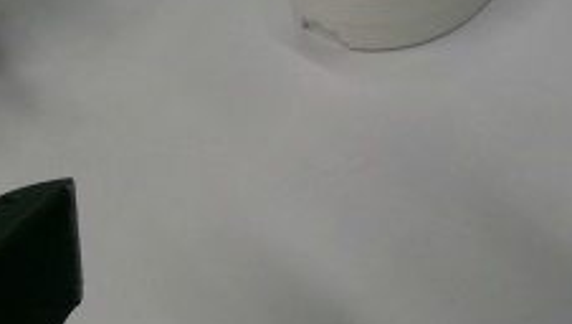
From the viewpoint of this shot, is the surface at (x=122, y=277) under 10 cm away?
no
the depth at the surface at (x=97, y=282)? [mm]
Roughly 210 mm.
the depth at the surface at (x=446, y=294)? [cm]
Roughly 17.3 cm.
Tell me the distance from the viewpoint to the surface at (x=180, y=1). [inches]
The surface at (x=180, y=1) sits about 12.1 in away.
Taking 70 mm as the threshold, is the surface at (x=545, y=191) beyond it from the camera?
yes
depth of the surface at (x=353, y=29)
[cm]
23.5 cm.
